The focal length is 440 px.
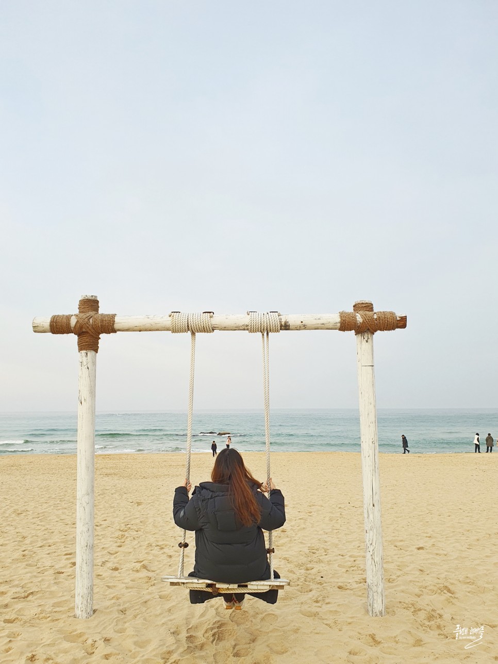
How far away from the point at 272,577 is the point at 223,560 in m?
0.40

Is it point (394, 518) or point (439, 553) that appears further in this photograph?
point (394, 518)

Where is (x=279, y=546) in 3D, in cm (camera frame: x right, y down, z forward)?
(42, 293, 597)

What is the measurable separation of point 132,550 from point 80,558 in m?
2.50

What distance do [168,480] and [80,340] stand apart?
397 inches

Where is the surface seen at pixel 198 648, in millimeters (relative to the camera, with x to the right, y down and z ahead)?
(-373, 2324, 3205)

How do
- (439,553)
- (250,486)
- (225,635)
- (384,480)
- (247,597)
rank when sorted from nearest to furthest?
(250,486), (225,635), (247,597), (439,553), (384,480)

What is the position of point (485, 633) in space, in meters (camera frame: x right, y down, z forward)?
(1.83, 2.33, 3.38)

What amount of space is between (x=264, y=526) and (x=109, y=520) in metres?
5.63

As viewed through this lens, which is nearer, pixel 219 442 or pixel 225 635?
pixel 225 635

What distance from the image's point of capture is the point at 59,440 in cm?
3350

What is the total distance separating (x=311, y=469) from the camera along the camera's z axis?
15438 millimetres

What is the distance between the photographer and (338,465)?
16656 millimetres

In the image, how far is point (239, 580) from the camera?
276 centimetres

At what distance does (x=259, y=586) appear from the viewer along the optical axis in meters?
2.77

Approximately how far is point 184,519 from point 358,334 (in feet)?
6.55

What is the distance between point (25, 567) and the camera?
196 inches

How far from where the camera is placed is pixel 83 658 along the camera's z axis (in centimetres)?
302

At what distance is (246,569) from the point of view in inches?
109

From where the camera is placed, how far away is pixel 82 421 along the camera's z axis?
361cm

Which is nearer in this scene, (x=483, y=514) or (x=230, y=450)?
(x=230, y=450)

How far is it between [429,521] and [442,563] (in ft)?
7.54

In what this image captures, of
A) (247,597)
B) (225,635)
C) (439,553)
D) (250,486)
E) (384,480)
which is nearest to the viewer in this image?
(250,486)
